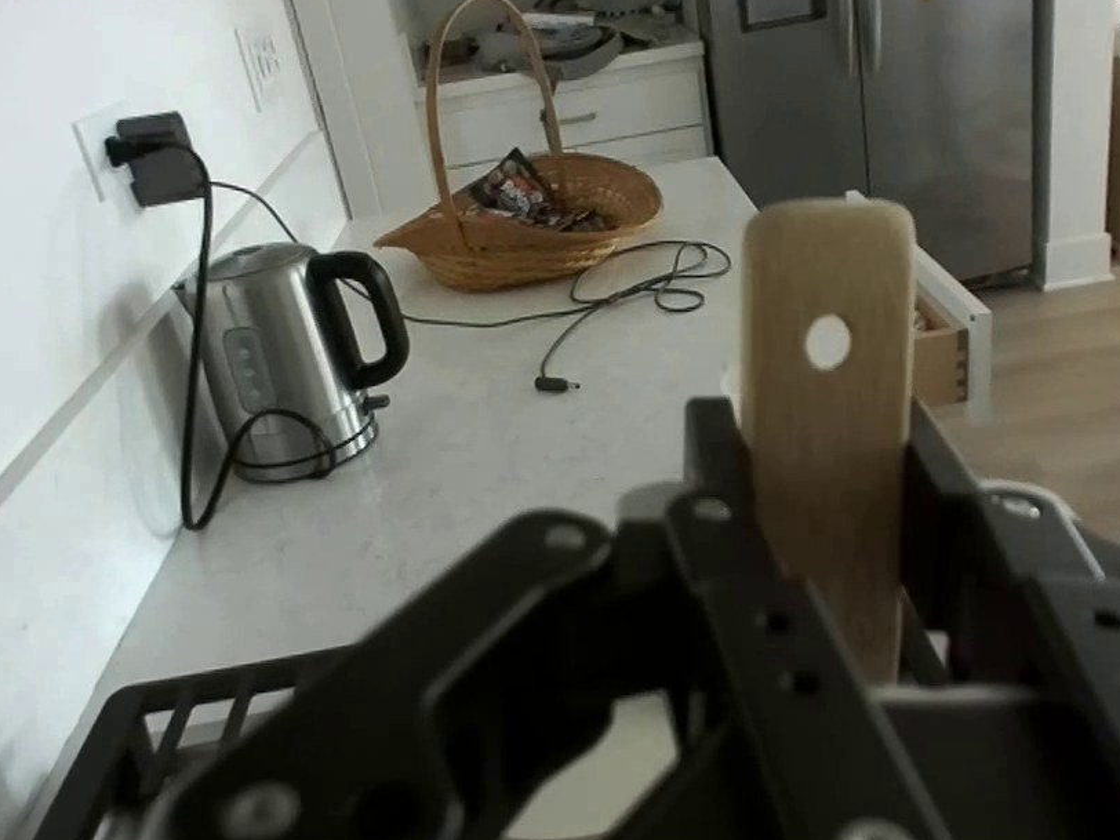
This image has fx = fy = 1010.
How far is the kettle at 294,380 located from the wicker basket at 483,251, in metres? Roughly 0.386 m.
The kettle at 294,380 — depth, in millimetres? About 875 mm from the camera.
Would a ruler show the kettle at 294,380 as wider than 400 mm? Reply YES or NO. NO
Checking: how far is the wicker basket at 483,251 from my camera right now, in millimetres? Around 1213 mm.
